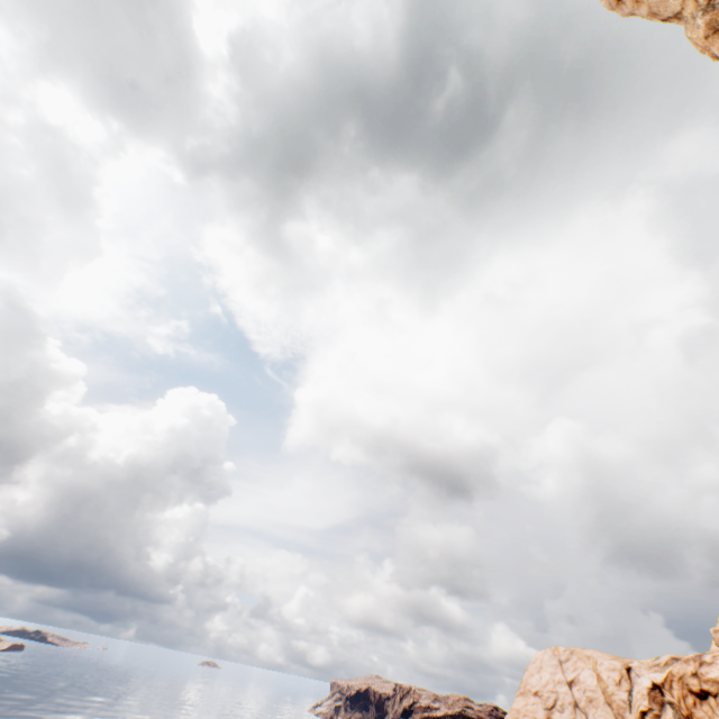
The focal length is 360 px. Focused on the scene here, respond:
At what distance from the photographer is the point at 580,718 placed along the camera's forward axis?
2571 inches

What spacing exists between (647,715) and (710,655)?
13.0m

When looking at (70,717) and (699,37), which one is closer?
(699,37)

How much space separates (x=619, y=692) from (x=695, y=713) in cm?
2395

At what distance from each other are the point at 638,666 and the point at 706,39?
89.6 meters

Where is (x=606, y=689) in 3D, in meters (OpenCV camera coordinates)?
(44.03, 58.87, 64.19)

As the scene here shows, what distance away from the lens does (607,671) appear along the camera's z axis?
6550 cm

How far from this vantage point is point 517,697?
246ft

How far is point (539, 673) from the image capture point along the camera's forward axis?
75.4 meters

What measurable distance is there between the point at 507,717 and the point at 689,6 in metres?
105

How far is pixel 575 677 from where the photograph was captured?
232 feet

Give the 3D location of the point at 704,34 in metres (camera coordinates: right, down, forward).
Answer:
(13.75, -12.95, 14.31)

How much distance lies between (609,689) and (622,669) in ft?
13.8

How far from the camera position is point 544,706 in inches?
2776

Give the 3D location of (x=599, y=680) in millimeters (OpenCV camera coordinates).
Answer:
(44034, 58884, 66000)

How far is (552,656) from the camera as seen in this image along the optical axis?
253 feet

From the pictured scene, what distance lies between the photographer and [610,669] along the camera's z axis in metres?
65.4

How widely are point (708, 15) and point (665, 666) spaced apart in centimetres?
8582

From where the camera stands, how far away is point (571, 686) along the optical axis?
6994 cm
